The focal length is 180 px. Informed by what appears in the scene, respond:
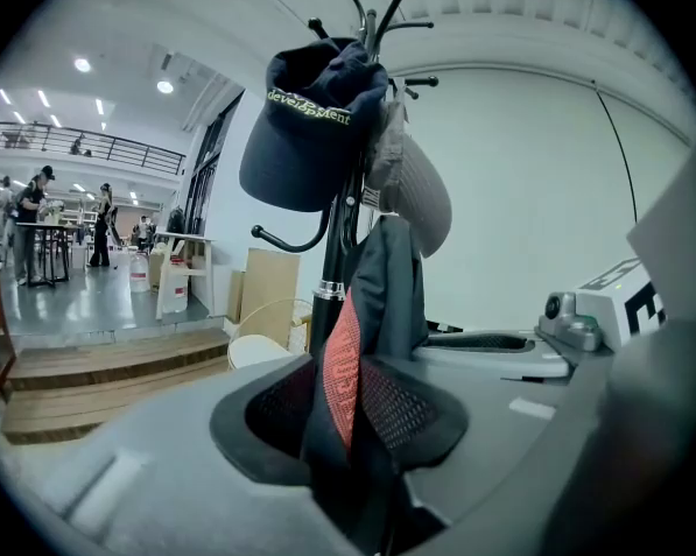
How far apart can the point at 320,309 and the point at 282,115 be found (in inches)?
9.16

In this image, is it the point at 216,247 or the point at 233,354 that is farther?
the point at 216,247

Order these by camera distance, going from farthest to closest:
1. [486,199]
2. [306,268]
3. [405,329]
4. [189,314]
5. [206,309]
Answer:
[206,309] → [189,314] → [306,268] → [486,199] → [405,329]

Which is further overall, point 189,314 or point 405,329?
point 189,314

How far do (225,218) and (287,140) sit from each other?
2.063 meters

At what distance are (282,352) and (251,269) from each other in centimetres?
77.9

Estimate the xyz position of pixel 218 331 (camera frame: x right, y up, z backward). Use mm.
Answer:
(-1204, -517, -1388)

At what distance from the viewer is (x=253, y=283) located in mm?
1327

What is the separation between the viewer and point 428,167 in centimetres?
16.0

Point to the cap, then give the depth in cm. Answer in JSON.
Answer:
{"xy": [313, 119], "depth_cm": 12.4}

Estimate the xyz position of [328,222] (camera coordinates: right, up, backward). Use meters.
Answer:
(-0.028, 0.080, -0.241)

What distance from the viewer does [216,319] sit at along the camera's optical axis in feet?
4.762

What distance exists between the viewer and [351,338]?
105mm

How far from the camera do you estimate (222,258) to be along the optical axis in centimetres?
165.4

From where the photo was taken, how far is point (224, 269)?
1473mm

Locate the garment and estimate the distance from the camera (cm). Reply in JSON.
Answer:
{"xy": [382, 283], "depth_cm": 11.4}

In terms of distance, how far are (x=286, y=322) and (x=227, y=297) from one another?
2.737 feet

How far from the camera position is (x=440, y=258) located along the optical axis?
888 millimetres

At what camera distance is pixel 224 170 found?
1.751 meters
